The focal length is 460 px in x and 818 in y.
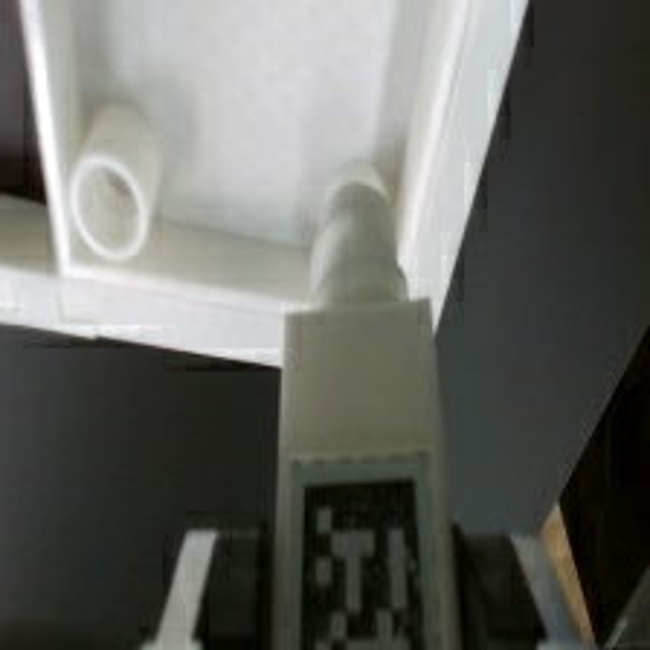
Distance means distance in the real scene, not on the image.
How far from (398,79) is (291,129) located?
0.052 metres

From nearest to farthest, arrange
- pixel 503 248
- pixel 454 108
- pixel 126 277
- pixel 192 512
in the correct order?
pixel 454 108 < pixel 126 277 < pixel 503 248 < pixel 192 512

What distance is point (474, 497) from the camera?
1.132 feet

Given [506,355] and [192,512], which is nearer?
[506,355]

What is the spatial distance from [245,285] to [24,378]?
0.150 metres

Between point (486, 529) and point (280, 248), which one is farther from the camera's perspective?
point (486, 529)

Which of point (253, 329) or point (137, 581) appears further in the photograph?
point (137, 581)

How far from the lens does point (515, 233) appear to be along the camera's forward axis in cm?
25.2

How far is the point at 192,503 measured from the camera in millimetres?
331

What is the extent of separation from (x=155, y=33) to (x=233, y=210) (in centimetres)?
5.9

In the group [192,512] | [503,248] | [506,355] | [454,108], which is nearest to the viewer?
[454,108]

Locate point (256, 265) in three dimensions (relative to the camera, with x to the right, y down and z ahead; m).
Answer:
(-0.037, -0.016, 0.235)

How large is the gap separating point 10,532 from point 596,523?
3.952ft

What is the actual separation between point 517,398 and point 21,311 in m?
0.287

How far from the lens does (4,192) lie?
22.5cm

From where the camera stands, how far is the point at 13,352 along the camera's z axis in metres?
0.266

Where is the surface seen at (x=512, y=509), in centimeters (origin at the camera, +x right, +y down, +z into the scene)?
(14.0, 8.2, 35.3)

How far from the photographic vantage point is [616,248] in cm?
26.0

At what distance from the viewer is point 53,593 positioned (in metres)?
0.367

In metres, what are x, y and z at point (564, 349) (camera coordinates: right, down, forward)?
(0.147, 0.011, 0.289)

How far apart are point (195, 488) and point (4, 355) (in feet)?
0.407

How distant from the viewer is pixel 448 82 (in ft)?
0.608

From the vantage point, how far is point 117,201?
0.715 ft
